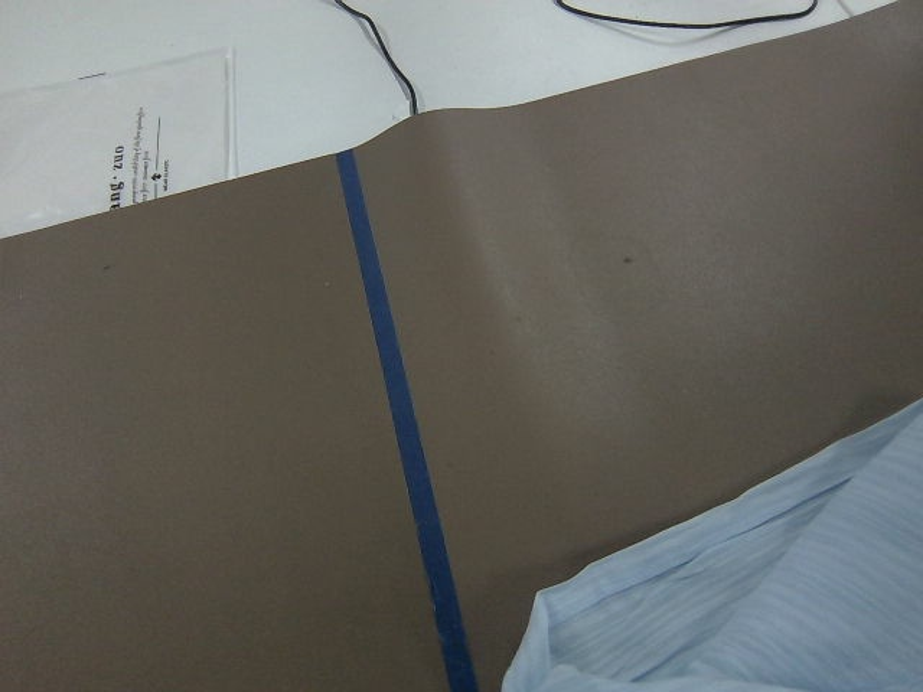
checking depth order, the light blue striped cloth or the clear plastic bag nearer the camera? The light blue striped cloth
